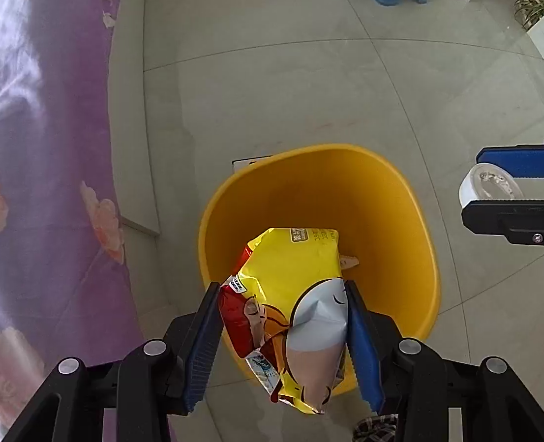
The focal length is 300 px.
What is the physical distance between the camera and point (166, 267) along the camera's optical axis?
607mm

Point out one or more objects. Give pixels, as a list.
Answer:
- bed (0, 98)

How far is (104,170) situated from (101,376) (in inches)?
8.86

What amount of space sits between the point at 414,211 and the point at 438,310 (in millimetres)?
100

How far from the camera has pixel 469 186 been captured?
12.3cm

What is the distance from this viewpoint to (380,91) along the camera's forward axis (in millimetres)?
715

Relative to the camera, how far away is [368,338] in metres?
0.081

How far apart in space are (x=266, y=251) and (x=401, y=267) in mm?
260

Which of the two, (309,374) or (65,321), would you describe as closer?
(309,374)

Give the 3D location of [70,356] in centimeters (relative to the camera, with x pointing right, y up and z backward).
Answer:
(-13.8, -9.2, -15.7)

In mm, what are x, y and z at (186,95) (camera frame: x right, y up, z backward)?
(-213, 307, -675)

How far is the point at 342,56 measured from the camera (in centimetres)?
72.7

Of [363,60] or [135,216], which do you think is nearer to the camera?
[135,216]

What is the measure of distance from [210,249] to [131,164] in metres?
0.350

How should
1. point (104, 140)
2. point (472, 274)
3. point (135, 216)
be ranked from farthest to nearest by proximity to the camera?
point (472, 274) → point (135, 216) → point (104, 140)

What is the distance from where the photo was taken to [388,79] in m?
0.725

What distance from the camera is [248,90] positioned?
0.688 metres

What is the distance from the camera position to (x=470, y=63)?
77.6 cm
